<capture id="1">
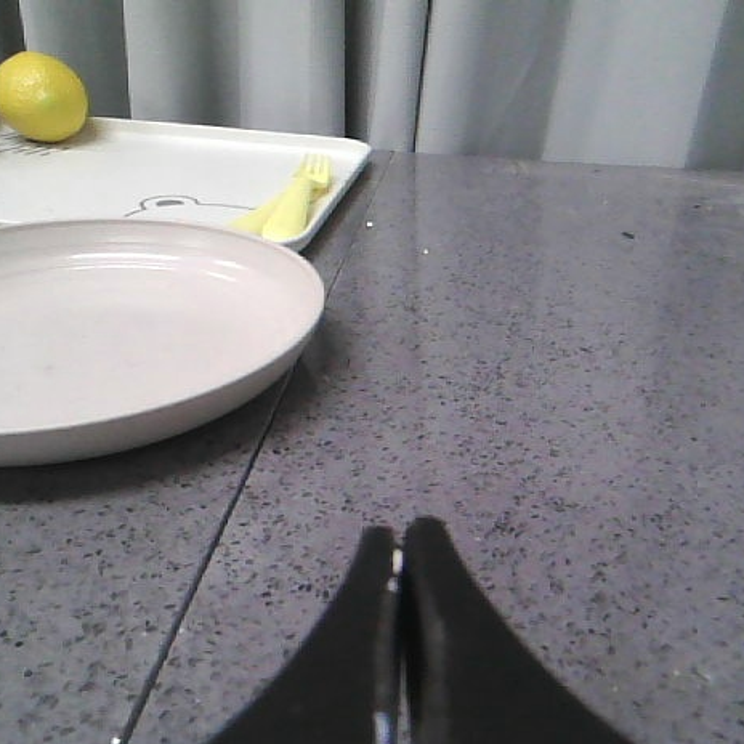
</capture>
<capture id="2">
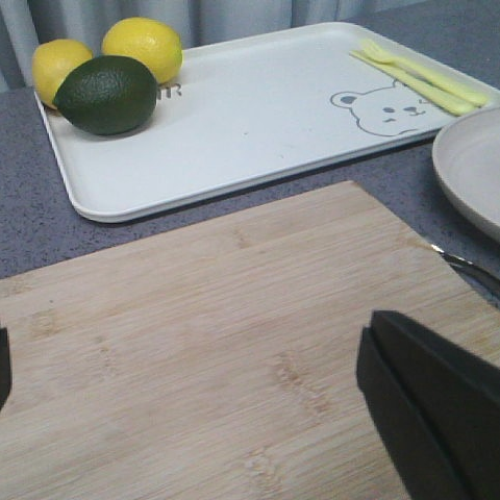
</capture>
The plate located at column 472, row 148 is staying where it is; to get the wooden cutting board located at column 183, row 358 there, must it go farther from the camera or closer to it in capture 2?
Farther.

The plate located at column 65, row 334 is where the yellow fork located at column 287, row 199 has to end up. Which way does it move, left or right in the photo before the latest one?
Left.

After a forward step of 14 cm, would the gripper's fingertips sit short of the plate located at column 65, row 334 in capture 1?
Yes.

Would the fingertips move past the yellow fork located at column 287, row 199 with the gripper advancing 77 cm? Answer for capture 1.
Yes.

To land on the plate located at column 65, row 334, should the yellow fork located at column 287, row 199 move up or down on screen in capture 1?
Down.

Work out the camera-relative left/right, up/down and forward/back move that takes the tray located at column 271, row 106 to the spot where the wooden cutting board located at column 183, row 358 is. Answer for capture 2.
8.1 cm to the left / 17.5 cm down / 22.5 cm back.

